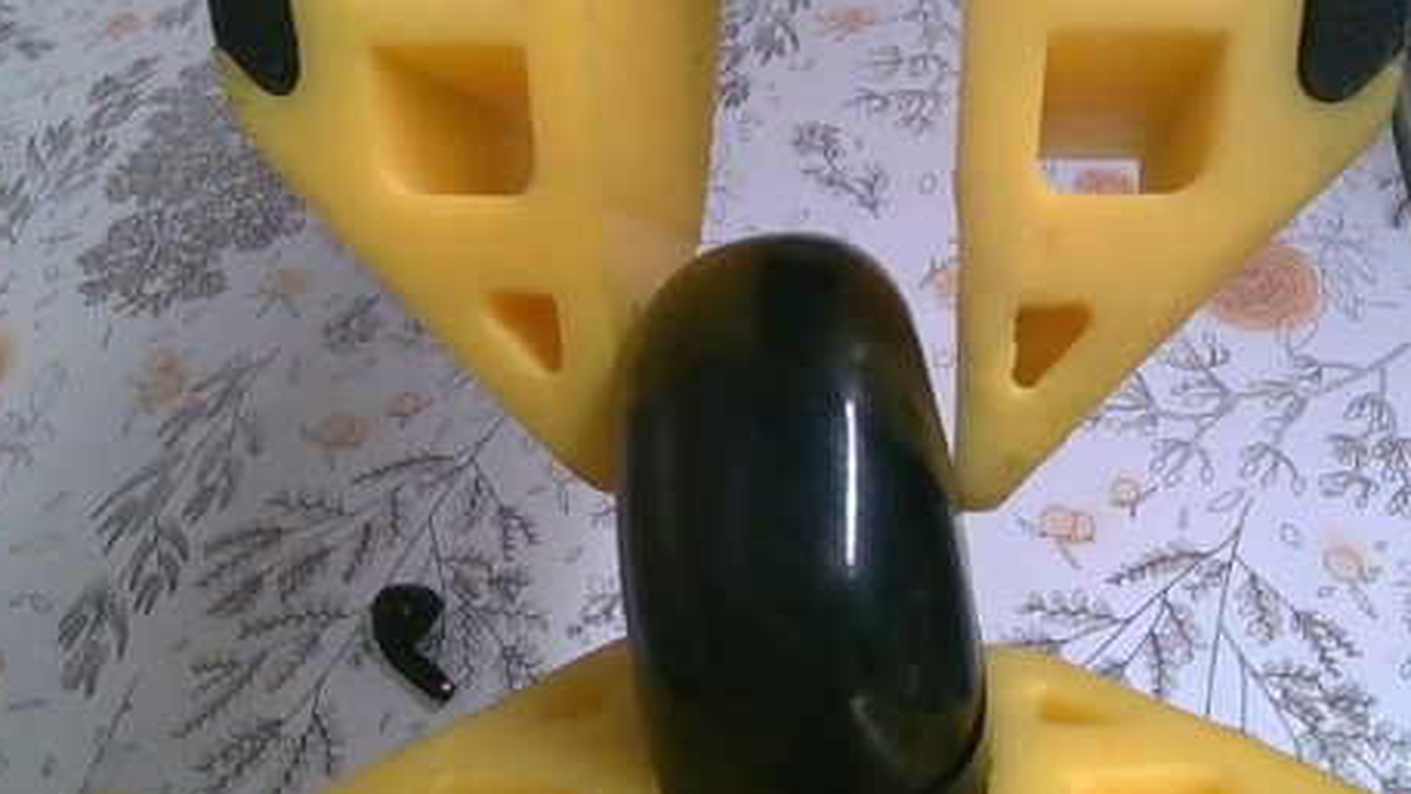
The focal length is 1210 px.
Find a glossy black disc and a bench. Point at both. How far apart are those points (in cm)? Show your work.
Glossy black disc: at (801, 489), depth: about 6.6 cm
Bench: at (125, 304), depth: about 38.2 cm
Gap across the image: about 21.8 cm
Depth gap = 38.2 - 6.6 = 31.6 cm
Distance = sqrt(gap across the image^2 + depth gap^2) = sqrt(21.8^2 + 31.6^2) = 38.4 cm
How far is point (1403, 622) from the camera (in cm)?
28.4
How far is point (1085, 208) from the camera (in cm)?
7.4
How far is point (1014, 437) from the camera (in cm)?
7.9
